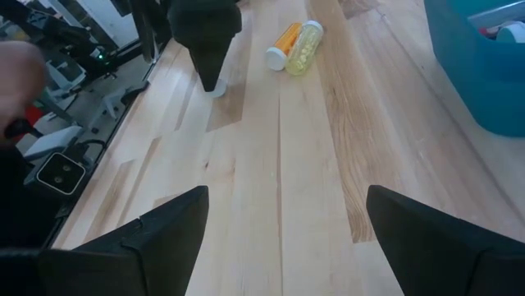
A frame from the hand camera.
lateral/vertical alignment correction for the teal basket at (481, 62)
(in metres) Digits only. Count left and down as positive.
-0.091, -0.050
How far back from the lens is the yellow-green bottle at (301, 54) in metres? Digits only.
0.287
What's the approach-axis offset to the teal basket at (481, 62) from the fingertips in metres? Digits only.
0.033
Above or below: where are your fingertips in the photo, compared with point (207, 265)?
above
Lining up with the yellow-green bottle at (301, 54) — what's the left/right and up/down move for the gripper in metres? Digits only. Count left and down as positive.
-0.030, -0.050
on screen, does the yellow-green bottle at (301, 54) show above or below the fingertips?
above
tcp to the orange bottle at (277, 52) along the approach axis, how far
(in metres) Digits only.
0.214
